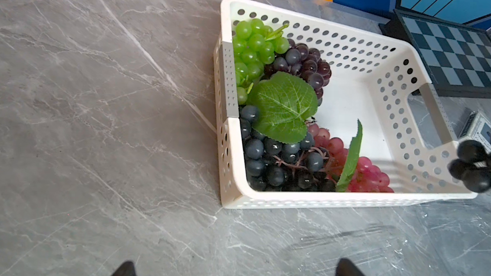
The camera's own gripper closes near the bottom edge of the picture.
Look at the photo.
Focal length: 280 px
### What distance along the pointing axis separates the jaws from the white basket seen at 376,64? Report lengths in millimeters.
approximately 356 millimeters

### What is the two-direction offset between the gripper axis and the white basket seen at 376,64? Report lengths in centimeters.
right: 21.6 centimeters; down: 3.4 centimeters

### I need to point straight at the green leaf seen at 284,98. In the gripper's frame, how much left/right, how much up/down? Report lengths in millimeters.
right: 48 millimeters; down: 23 millimeters

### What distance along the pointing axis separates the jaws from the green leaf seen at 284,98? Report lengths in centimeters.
approximately 20.2 centimeters

